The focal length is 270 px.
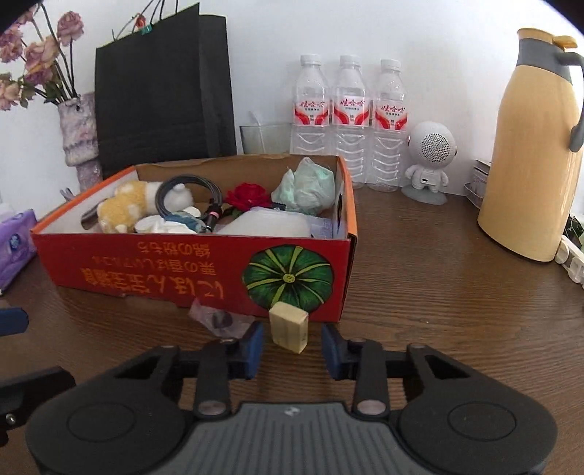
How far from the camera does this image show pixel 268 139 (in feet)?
1.355

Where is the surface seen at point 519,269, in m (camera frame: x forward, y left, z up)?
(0.240, -0.269, -0.007)

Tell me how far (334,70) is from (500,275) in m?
0.379

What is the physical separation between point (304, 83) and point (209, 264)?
340 mm

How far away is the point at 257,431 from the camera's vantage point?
49 mm

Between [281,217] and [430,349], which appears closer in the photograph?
[430,349]

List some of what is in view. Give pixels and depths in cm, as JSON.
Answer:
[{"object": "red cardboard box", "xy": [204, 270], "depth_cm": 17.7}, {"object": "small cream block", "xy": [288, 327], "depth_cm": 16.0}, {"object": "table", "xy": [438, 292], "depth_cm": 21.6}]

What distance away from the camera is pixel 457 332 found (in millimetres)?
177

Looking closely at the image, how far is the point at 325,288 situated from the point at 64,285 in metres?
0.282

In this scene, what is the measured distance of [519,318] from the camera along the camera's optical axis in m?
0.180

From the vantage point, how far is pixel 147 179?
0.377 meters

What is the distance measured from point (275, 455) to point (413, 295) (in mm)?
203

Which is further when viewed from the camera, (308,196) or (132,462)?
(308,196)

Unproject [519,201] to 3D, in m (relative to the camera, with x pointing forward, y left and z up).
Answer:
(0.242, -0.281, 0.077)

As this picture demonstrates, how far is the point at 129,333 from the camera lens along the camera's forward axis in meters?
0.181

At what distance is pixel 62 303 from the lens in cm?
20.5

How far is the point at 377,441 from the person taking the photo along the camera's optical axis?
4.4 centimetres

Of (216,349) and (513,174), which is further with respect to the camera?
(513,174)
